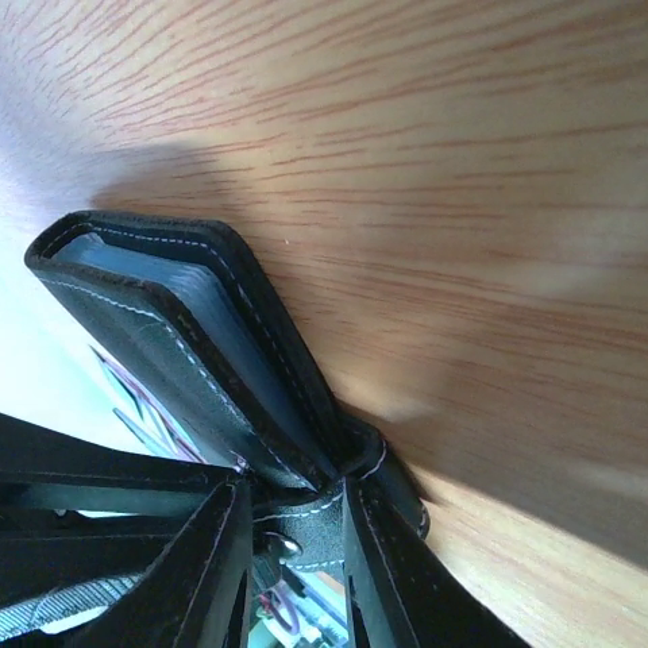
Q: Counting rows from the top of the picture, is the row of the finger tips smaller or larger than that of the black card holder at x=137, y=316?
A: Larger.
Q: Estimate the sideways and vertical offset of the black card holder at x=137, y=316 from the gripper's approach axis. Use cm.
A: Left by 2.6 centimetres, then up by 3.5 centimetres.
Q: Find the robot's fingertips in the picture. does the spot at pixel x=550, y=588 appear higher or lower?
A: Lower.
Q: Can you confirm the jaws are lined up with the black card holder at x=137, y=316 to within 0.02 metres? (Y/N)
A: N.
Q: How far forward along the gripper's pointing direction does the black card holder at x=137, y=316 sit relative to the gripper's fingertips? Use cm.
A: About 0.7 centimetres.
